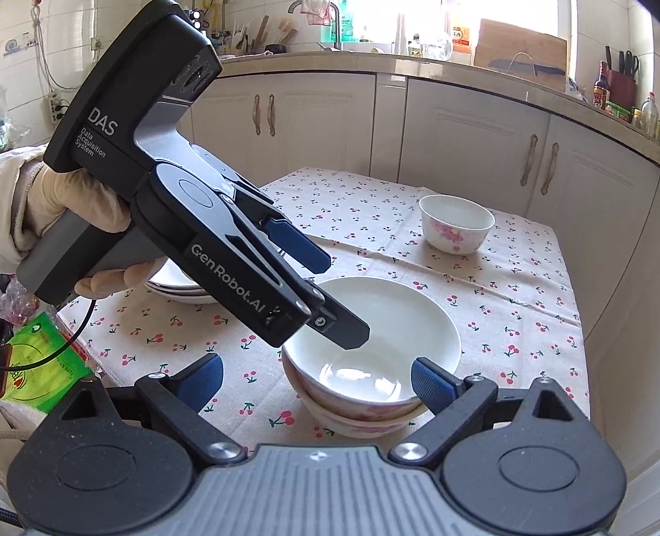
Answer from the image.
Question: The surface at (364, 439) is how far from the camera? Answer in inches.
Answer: Maybe 7.3 in.

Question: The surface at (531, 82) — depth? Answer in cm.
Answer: Close to 52.0 cm.

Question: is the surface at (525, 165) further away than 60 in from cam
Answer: no

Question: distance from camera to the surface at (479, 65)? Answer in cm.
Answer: Approximately 88.0 cm.

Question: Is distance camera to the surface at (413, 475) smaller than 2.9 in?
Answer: yes

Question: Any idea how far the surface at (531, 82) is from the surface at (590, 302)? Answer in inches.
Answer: approx 25.9 in

